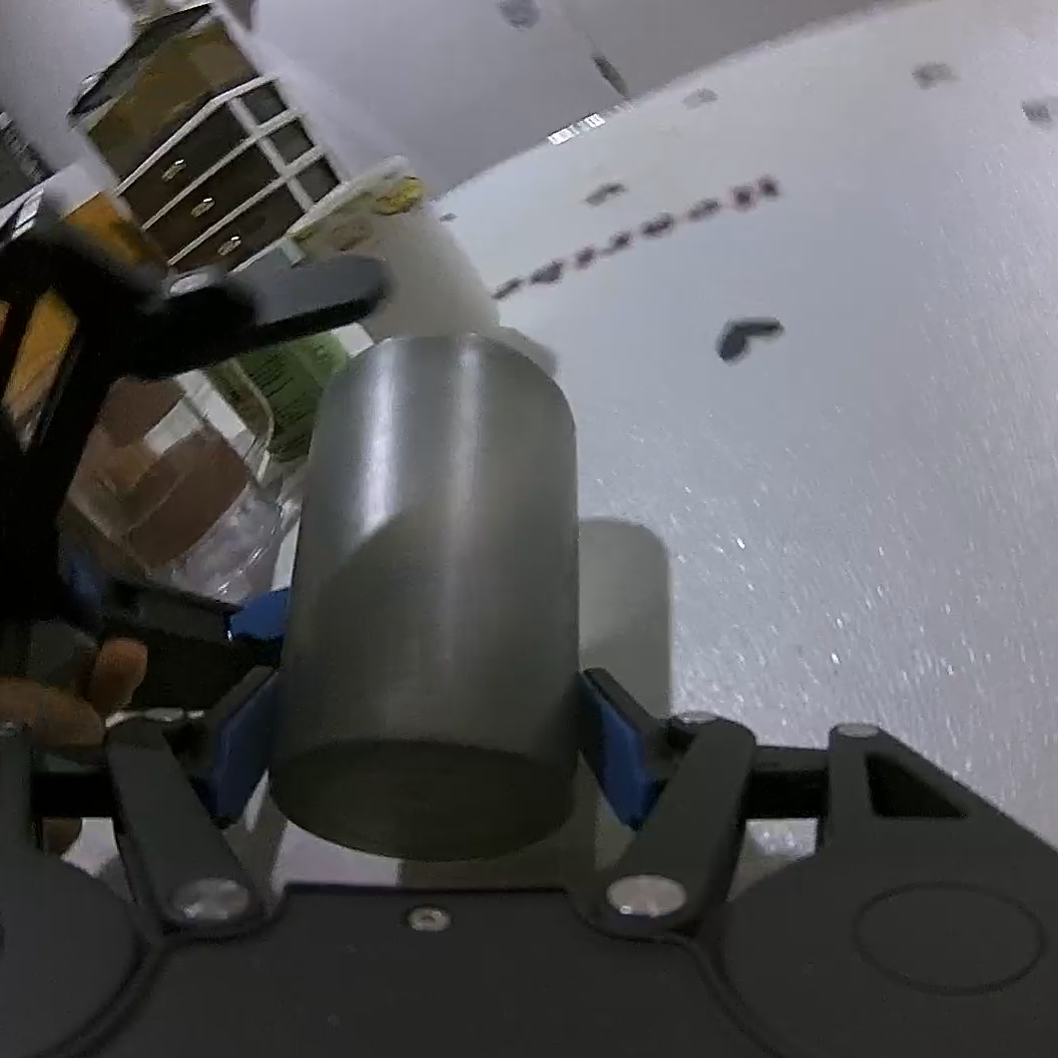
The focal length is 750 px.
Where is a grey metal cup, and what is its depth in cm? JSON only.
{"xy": [430, 599], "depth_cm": 11.2}
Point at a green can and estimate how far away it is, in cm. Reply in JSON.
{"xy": [288, 384], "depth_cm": 37.6}
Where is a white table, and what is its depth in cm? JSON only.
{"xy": [916, 457], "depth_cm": 15.8}
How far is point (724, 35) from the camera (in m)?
0.966
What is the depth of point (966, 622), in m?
0.122
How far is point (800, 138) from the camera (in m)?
0.337
